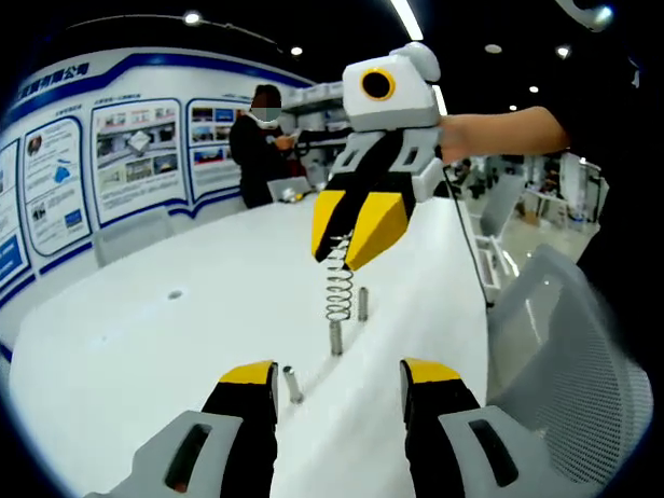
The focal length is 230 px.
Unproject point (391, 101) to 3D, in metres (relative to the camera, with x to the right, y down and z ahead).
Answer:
(0.046, -0.114, 0.146)

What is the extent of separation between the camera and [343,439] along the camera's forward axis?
0.565 feet

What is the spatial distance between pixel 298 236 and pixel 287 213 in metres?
0.38

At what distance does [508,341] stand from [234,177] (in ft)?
8.83

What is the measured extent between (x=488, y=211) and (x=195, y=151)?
8.354 feet

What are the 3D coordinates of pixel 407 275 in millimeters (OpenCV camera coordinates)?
(170, 58, 490)

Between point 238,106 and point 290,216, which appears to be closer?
point 290,216

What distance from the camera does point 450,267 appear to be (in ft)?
1.68

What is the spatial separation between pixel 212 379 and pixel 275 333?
0.12 metres

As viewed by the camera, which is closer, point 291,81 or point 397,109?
point 397,109

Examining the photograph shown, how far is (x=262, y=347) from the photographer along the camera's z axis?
0.30 m

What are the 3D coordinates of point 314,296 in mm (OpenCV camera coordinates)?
(-34, 91, 428)

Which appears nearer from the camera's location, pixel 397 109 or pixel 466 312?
pixel 397 109

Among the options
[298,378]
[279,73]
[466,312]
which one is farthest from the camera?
[279,73]

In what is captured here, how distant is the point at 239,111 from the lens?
2.15 meters

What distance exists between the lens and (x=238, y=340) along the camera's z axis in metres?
0.31

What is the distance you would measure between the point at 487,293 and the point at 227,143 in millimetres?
2626

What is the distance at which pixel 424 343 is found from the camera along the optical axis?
295mm

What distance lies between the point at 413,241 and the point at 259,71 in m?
2.94

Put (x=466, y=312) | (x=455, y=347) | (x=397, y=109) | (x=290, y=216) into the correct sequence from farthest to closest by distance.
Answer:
(x=290, y=216), (x=466, y=312), (x=455, y=347), (x=397, y=109)

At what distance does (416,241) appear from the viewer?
0.68 metres

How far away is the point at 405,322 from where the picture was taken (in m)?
0.34

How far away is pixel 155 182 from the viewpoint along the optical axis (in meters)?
1.57
